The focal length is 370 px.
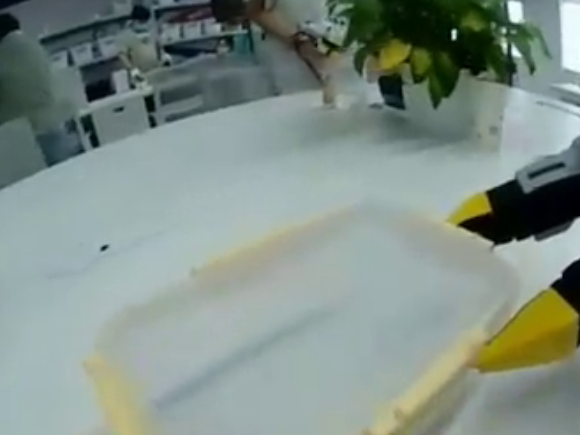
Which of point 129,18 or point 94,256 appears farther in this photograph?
point 129,18

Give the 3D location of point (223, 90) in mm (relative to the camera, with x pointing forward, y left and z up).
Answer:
(2701, 484, 984)

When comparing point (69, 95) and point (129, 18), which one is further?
point (129, 18)

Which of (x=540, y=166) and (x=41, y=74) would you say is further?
(x=41, y=74)

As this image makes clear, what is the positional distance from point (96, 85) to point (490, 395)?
5.52 metres

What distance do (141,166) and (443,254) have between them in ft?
1.78

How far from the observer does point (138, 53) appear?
377.1cm

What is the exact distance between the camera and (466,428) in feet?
0.49

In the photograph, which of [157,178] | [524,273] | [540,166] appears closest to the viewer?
[540,166]

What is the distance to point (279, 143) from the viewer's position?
0.62 metres

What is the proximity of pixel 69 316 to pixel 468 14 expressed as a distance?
0.65m

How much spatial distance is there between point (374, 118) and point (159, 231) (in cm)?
54.0

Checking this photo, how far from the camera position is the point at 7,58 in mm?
1569

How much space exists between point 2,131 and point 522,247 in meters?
1.33

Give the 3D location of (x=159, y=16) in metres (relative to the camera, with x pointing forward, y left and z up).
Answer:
(4.903, 1.870, 3.204)

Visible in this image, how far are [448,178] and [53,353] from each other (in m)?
0.46

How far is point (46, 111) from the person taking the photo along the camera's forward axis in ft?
5.90

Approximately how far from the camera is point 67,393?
18.4 cm

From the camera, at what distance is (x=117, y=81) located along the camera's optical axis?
15.069 feet

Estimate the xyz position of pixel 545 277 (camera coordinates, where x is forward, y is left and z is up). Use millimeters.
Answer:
(252, -212, -37)

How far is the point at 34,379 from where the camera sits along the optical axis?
7.65 inches

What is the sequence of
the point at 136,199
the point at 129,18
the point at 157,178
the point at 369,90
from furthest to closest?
the point at 129,18 > the point at 369,90 > the point at 157,178 > the point at 136,199

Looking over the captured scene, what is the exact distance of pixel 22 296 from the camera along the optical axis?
0.941ft
